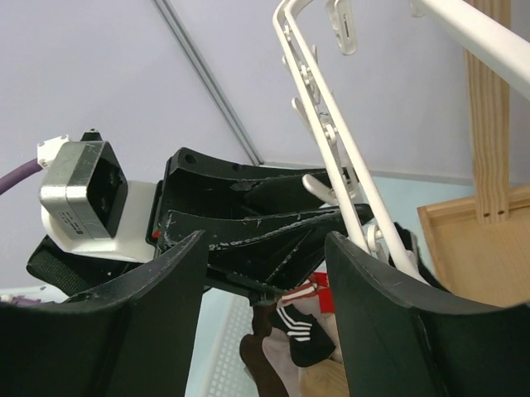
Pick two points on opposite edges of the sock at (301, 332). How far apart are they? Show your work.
Real size ≈ 11.3 cm
Edge pixels: (287, 306), (318, 361)
Apparent size = √((318 - 287)² + (361 - 306)²) = 63 px
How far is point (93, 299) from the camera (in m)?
0.07
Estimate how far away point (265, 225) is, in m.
0.20
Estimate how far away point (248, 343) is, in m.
0.58
